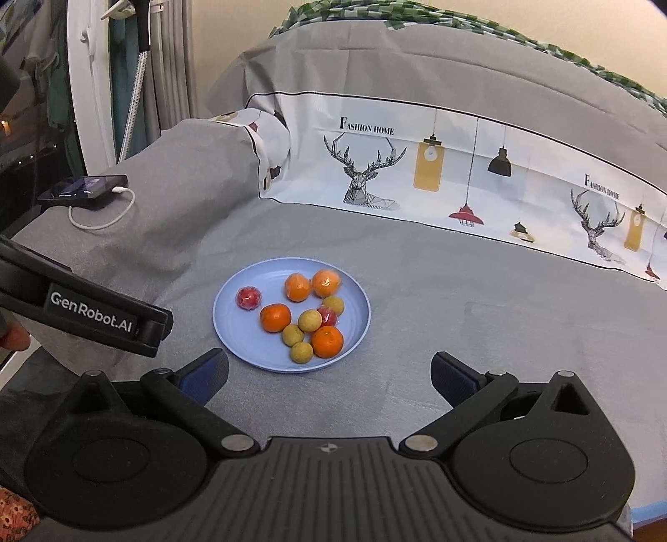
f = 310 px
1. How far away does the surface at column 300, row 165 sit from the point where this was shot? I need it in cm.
71.1 cm
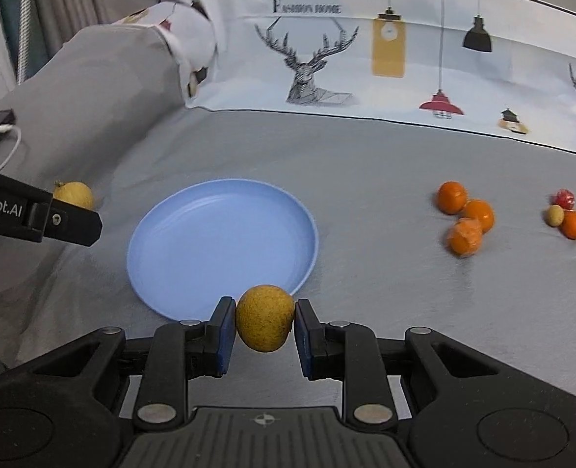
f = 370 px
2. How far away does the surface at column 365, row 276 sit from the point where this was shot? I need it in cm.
36.0 cm
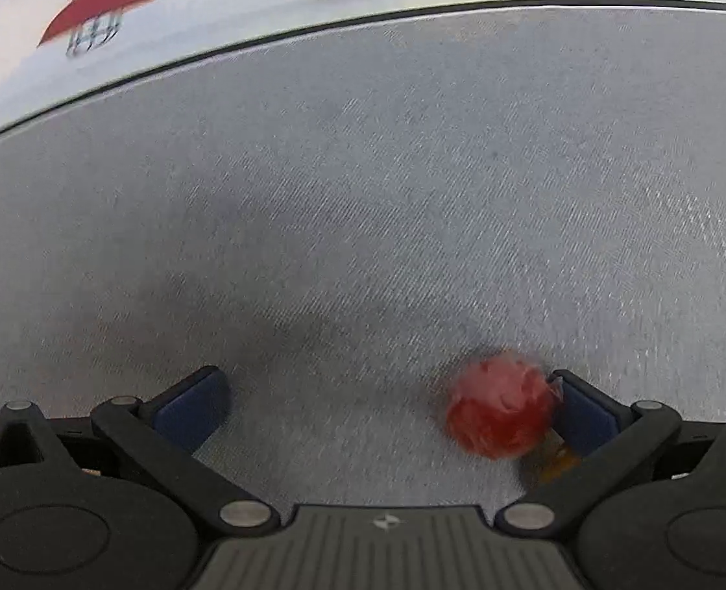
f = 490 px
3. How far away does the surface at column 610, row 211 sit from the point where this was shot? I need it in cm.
15.7 cm
